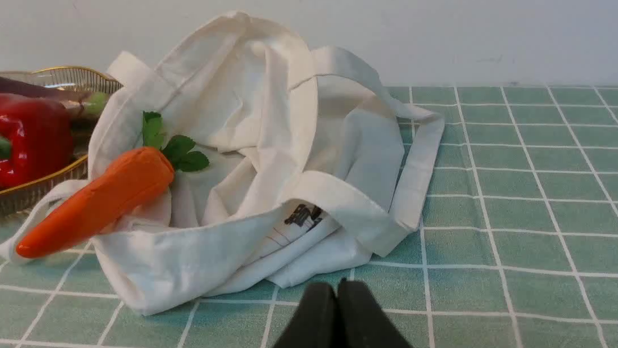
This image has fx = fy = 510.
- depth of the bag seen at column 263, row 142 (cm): 37.2
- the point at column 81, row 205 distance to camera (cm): 27.7
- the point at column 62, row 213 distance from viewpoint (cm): 26.6
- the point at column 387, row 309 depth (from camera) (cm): 31.2
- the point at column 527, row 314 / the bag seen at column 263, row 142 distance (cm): 20.6
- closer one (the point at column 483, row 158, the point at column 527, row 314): point at column 527, row 314
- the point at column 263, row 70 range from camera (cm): 43.0
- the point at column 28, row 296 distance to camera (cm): 32.0
